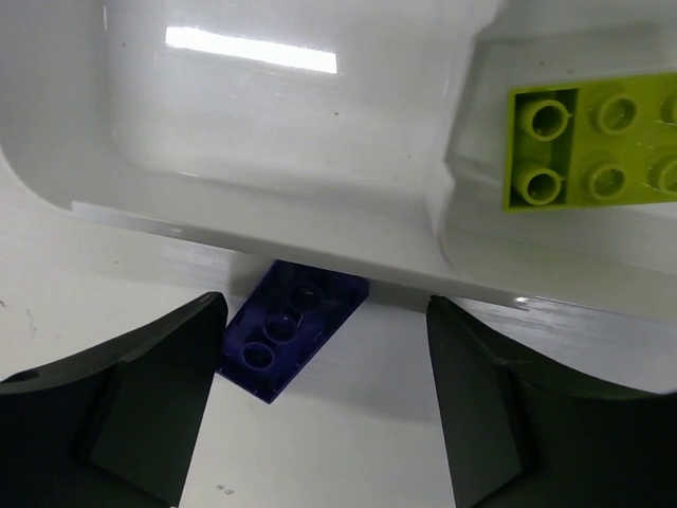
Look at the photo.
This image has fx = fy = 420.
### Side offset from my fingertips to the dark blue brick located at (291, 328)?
left 1.0cm

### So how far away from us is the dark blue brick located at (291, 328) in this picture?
~14.2cm

